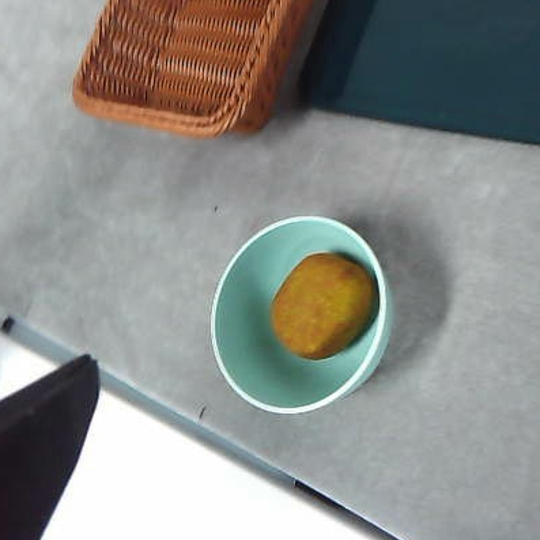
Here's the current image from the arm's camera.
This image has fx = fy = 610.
Horizontally in the image, which side of the gripper is the large round mint-green bowl at <280, 382> on?
left
Which 3D move takes the large round mint-green bowl at <280, 382> to the small oval brownish-orange fruit at <323, 302>, stated as camera left/right, up/down and forward/back distances? In cm, please. Positive means right and down and forward.
(+3, -5, -1)
